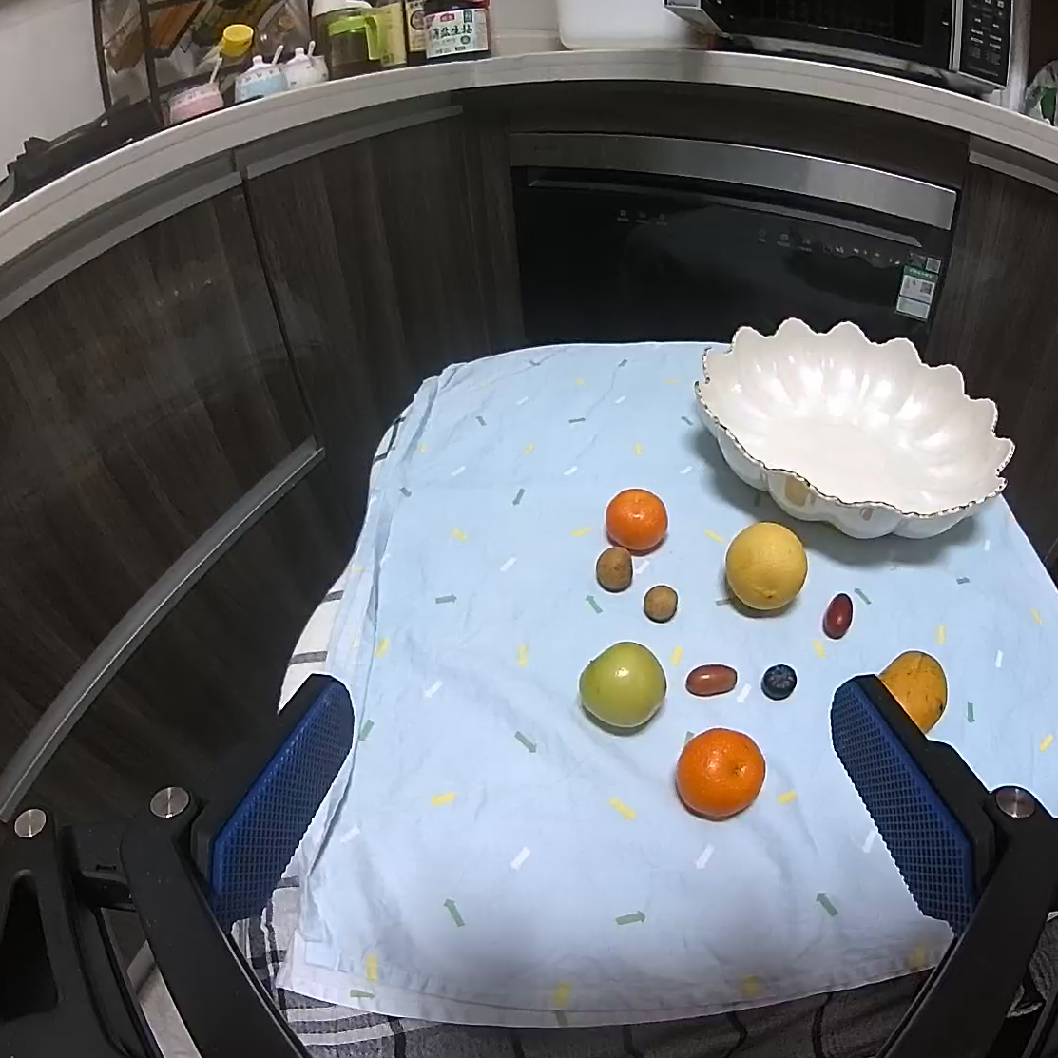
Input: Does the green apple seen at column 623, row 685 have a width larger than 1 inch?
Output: yes
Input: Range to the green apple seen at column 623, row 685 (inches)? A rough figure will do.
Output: 12 inches
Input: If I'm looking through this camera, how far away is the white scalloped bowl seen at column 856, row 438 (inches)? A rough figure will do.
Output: 20 inches
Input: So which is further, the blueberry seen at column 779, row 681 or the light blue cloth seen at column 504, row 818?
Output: the blueberry
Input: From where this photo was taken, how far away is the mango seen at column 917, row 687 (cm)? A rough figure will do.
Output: 29 centimetres
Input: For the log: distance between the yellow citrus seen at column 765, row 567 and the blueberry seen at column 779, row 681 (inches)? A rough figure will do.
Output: 3 inches
